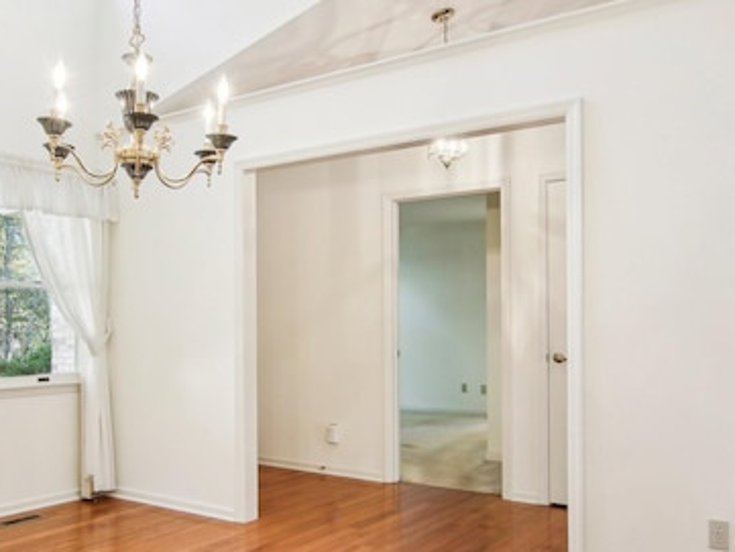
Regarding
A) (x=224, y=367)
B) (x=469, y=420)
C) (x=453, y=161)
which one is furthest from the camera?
(x=469, y=420)

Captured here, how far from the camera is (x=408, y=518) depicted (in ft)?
15.3

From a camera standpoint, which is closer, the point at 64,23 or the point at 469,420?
the point at 64,23

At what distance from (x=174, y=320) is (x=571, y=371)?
8.81 ft

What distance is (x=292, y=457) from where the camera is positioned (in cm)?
629

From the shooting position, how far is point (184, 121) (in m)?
4.94

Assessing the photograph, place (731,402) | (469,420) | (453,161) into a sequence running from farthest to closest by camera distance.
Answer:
1. (469,420)
2. (453,161)
3. (731,402)

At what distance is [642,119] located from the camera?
137 inches

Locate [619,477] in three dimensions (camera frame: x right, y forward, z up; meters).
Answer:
(1.15, 3.40, -0.94)

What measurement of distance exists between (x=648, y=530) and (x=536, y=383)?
1.94 meters

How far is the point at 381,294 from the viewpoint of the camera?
5.93m

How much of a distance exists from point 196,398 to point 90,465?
1015 millimetres

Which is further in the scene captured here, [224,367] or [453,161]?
[453,161]

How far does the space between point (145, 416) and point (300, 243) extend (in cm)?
215

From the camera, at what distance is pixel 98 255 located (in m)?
5.10

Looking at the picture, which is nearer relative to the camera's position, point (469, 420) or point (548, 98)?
point (548, 98)

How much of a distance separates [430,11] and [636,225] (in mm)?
2217

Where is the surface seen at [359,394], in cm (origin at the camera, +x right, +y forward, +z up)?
(-8, 594, -99)

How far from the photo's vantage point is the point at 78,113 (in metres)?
5.21

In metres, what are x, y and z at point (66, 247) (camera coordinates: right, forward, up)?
(-2.15, 4.94, 0.21)

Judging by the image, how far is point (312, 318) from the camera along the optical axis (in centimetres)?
626

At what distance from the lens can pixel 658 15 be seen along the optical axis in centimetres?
348

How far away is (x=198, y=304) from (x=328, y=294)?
5.30ft
